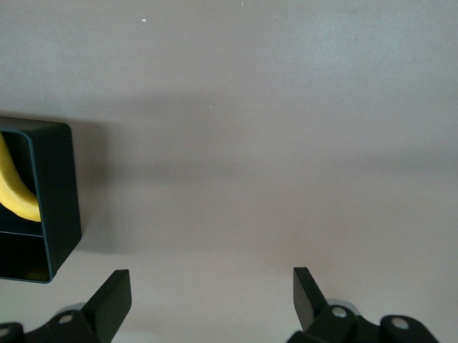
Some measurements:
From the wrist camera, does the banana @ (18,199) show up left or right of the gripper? left
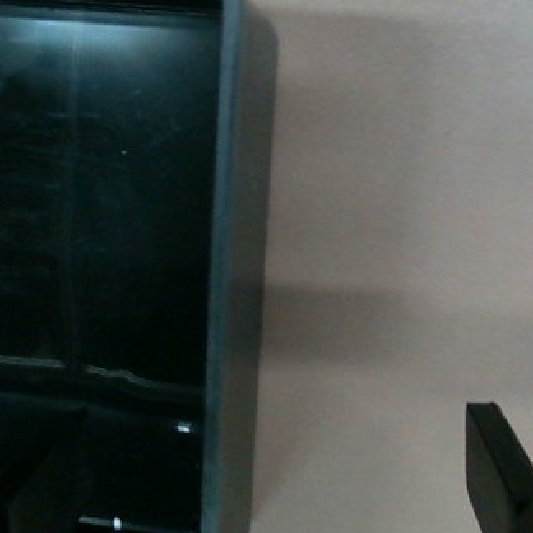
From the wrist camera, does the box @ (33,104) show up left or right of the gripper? left
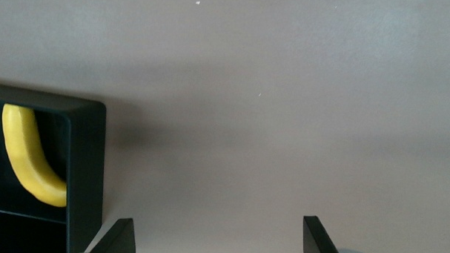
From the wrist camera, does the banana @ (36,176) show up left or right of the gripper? left
